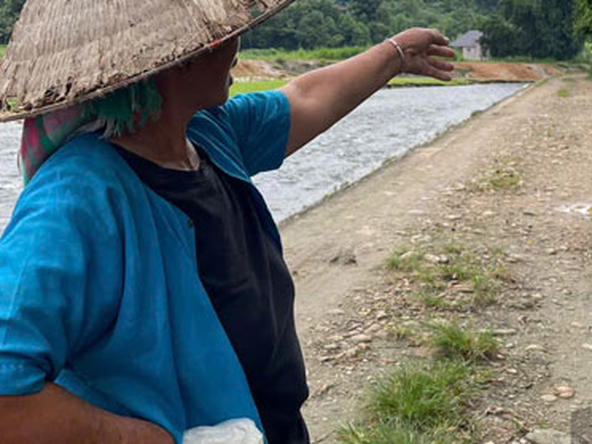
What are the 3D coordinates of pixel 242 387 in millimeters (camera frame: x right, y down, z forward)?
(-84, 266, 1379)

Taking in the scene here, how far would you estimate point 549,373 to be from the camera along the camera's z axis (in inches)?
157

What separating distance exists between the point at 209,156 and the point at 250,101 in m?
0.39

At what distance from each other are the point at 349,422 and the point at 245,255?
2.28 metres

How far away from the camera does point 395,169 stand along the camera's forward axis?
40.6 ft

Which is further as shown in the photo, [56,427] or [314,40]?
[314,40]

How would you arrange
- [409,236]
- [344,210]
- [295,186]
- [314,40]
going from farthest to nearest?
[314,40], [295,186], [344,210], [409,236]

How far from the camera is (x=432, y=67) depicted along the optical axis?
2367mm

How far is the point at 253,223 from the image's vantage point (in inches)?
64.8

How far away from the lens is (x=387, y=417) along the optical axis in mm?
3557

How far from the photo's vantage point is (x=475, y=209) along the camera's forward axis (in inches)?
324

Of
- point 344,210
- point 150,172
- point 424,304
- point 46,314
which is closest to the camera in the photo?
point 46,314

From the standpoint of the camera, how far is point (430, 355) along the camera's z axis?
4276 millimetres

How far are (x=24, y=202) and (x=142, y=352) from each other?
0.28m

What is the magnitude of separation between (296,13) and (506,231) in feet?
148

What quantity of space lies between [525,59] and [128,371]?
56008 mm

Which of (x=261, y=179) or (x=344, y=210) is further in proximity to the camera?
(x=261, y=179)

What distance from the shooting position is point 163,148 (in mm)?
1517

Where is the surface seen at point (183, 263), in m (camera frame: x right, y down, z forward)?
(-0.18, 0.07, 1.38)

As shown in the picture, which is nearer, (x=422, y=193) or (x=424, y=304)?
(x=424, y=304)

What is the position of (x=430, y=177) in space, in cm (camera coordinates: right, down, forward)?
(180, -60, 1105)

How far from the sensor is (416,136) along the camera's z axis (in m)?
19.6

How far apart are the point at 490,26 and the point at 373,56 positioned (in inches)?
2171
